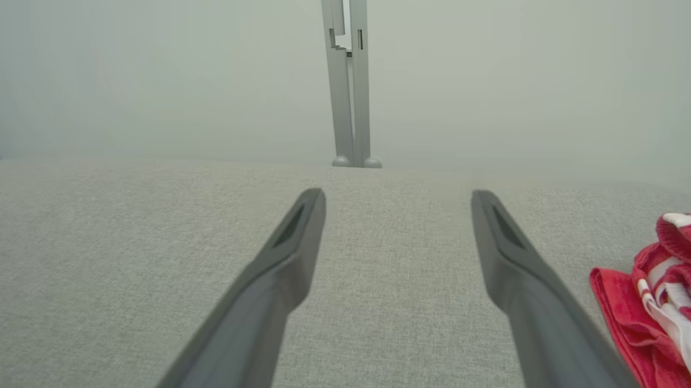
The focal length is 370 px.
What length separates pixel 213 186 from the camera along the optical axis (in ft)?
1.47

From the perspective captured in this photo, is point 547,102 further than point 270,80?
No

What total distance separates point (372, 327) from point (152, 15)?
77.4 cm

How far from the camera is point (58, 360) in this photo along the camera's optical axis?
0.860ft

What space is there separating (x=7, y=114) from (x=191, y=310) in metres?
1.06

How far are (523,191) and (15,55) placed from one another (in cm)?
112.7

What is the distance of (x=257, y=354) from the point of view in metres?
0.07

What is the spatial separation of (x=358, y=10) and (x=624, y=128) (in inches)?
21.50

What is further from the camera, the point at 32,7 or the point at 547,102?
the point at 32,7

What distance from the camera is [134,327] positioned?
0.28m

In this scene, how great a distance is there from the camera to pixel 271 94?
771 mm

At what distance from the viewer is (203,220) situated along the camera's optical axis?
383mm

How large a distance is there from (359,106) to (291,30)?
0.628 ft

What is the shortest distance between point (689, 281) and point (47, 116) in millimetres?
1235

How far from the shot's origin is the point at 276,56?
724 mm

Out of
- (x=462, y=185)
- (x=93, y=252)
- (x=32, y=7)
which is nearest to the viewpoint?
(x=93, y=252)

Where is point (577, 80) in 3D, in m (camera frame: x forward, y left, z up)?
(0.608, -0.419, 0.205)

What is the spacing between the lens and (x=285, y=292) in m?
0.08

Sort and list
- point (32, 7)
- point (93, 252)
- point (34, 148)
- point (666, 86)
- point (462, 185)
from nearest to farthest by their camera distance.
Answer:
point (93, 252)
point (462, 185)
point (666, 86)
point (32, 7)
point (34, 148)

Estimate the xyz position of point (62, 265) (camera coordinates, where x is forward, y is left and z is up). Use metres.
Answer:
(0.341, 0.245, -0.062)

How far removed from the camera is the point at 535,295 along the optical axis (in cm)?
7.0

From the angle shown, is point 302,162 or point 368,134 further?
point 302,162

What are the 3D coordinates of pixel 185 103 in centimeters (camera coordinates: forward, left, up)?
(83.0, 35.1, 20.1)
